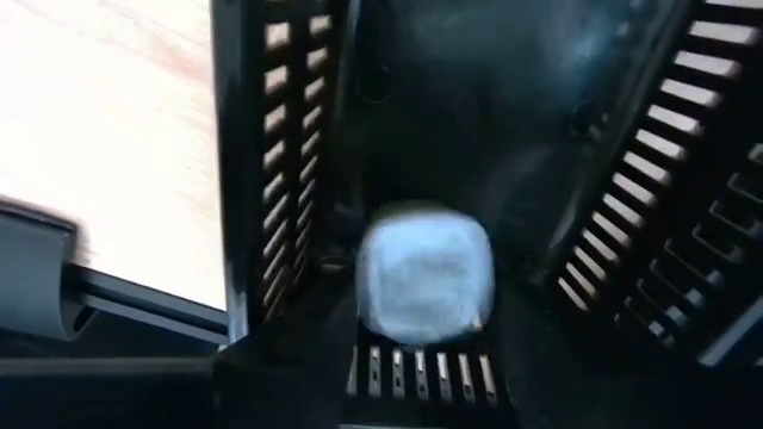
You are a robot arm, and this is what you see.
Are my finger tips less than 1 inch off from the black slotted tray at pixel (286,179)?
No
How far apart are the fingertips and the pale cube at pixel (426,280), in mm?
12 millimeters away.
